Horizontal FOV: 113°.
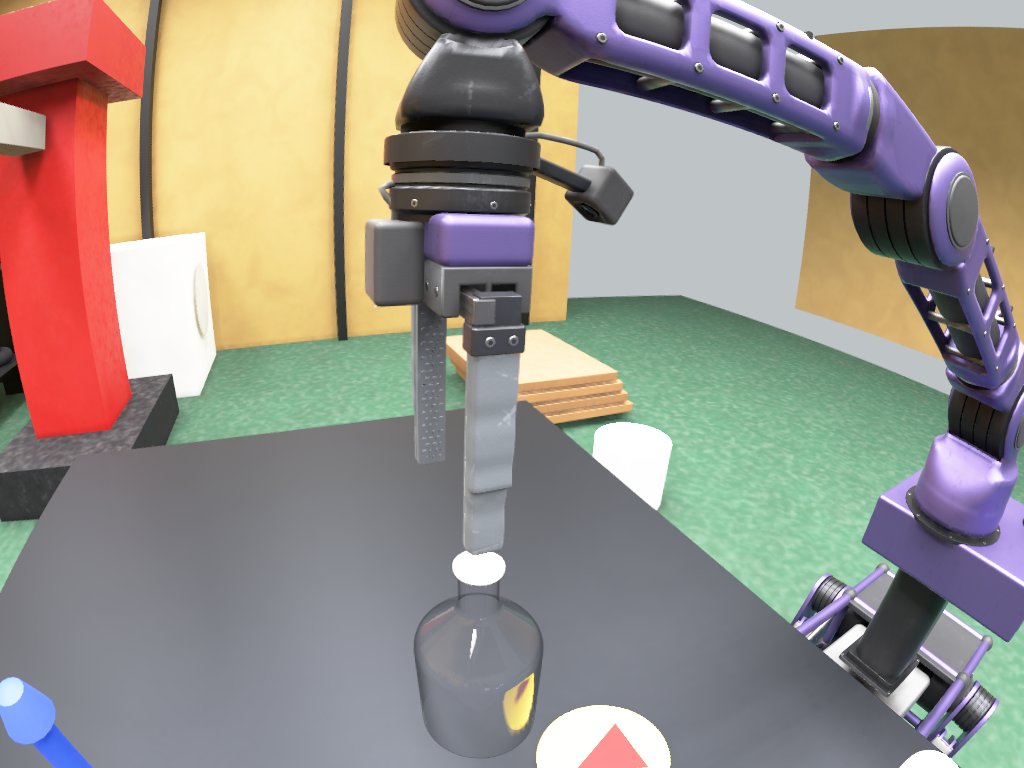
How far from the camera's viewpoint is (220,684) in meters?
0.349

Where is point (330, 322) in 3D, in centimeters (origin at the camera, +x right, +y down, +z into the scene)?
(-154.7, -52.4, 420.5)

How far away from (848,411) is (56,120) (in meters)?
4.850

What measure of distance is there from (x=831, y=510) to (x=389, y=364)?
9.744ft

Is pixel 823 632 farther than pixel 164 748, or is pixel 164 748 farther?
pixel 823 632

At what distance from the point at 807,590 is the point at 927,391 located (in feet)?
11.502

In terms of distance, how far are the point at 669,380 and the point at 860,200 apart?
3401 millimetres

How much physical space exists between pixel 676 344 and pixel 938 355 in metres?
3.733

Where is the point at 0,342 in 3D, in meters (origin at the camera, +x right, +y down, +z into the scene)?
(-3.927, -0.319, 2.575)

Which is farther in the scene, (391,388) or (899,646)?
(391,388)

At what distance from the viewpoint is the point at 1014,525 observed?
0.454 meters

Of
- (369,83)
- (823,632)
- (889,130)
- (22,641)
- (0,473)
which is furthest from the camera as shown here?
(369,83)

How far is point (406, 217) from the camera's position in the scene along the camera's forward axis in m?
0.206

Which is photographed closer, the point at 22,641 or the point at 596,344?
the point at 22,641

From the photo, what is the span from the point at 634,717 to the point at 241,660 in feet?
1.141

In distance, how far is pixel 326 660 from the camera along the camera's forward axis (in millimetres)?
398

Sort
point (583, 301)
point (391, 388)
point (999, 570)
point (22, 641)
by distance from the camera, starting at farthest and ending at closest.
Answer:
point (583, 301), point (391, 388), point (999, 570), point (22, 641)

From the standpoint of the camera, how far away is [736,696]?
368 mm

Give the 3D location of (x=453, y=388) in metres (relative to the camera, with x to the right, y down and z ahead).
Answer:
(-0.373, 0.029, 3.283)

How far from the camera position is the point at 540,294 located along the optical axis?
194.46 inches

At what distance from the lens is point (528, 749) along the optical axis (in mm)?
330

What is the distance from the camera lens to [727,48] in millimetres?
204

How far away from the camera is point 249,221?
3.634m
